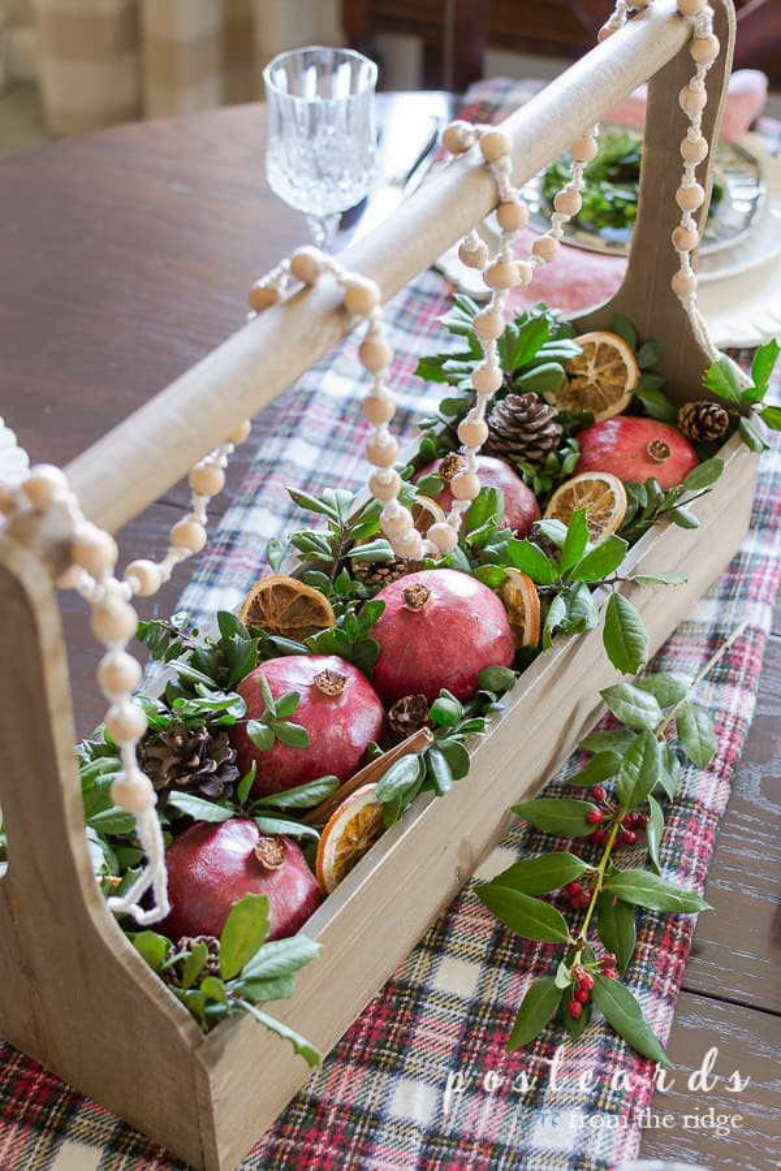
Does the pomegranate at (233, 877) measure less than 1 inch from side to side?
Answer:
No
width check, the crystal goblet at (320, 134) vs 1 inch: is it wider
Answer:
Yes
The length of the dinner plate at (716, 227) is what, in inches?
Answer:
Maybe 6.9 inches.
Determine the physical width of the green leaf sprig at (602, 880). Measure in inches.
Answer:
4.7 inches
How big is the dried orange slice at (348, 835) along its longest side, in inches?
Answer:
About 2.3 inches, I think.
